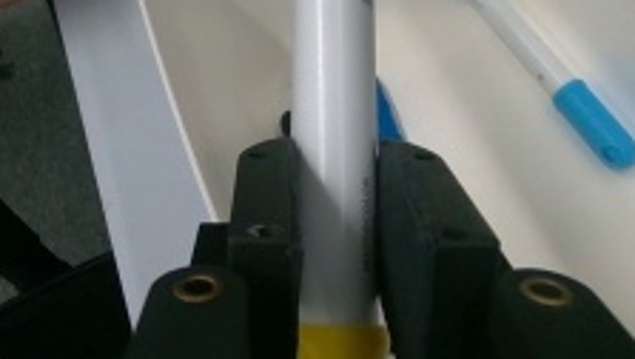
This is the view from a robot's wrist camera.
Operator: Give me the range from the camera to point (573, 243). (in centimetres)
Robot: 30 cm
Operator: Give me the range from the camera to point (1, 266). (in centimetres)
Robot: 58 cm
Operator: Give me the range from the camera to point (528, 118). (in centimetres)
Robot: 32 cm
